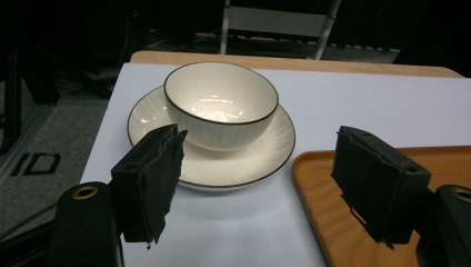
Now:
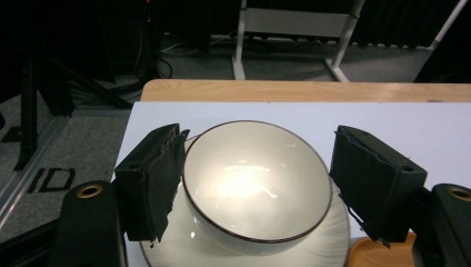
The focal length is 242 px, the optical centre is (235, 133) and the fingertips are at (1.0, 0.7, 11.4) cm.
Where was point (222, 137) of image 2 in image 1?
[198, 74]
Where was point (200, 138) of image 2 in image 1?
[178, 70]
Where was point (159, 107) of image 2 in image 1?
[145, 68]
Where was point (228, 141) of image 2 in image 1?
[203, 79]
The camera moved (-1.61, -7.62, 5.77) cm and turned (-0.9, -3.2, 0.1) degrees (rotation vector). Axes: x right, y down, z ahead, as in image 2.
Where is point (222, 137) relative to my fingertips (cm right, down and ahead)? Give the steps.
Match in image 1: (198, 74)
Lens distortion: small
Corrected for the turn = (198, 74) rotated by (0.9, 3.2, -0.1) degrees = (212, 70)
Parallax in y = 70 − 137 = -67 px
Pixels from centre = 70 − 133 = -63 px
Depth = (focal length × move down − pixels from centre × move ahead) ÷ parallax = (242 × (-7.62) − (-63) × 5.77) ÷ (-67) = (-1844.04 − (-363.51)) ÷ (-67) = -1480.53 ÷ (-67) = 22.1 cm
Right of the camera = (x − centre x) × depth ÷ focal length = (222 − 235) × 22.1 ÷ 242 = -1.2 cm
Down from the camera = (y − centre y) × depth ÷ focal length = (137 − 133) × 22.1 ÷ 242 = 0.4 cm
Offset = (right, down, depth) − fingertips = (-1.2, 0.4, 22.1) − (1.0, 0.7, 11.4) = (-2.2, -0.3, 10.7) cm
Between the fingers? no
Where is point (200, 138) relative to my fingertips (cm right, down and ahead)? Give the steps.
Match in image 1: (178, 70)
Lens distortion: small
Corrected for the turn = (178, 70) rotated by (0.9, 3.2, -0.1) degrees = (192, 67)
Parallax in y = 67 − 138 = -71 px
Pixels from centre = 67 − 133 = -66 px
Depth = (focal length × move down − pixels from centre × move ahead) ÷ parallax = (242 × (-7.62) − (-66) × 5.77) ÷ (-71) = (-1844.04 − (-380.82)) ÷ (-71) = -1463.22 ÷ (-71) = 20.6 cm
Right of the camera = (x − centre x) × depth ÷ focal length = (200 − 235) × 20.6 ÷ 242 = -3.0 cm
Down from the camera = (y − centre y) × depth ÷ focal length = (138 − 133) × 20.6 ÷ 242 = 0.4 cm
Offset = (right, down, depth) − fingertips = (-3.0, 0.4, 20.6) − (1.0, 0.7, 11.4) = (-4.0, -0.3, 9.2) cm
Between the fingers? no
